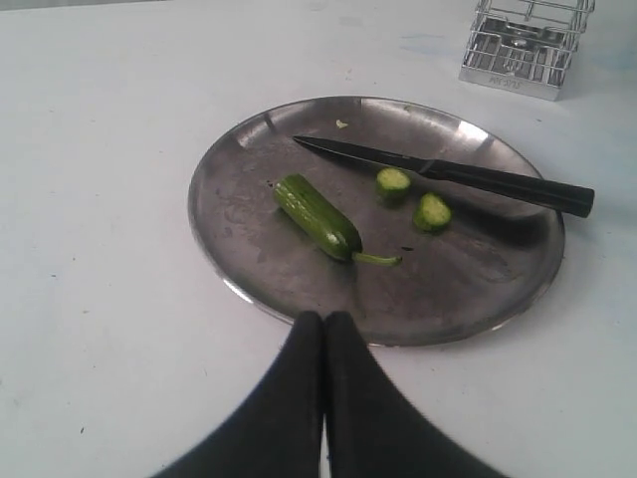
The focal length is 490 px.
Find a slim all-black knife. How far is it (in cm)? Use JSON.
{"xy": [573, 199], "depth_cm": 33.0}
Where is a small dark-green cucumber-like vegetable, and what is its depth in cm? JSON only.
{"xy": [325, 224], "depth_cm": 30.9}
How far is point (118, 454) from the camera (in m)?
0.220
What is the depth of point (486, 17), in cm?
61.3
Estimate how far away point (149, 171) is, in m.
0.377
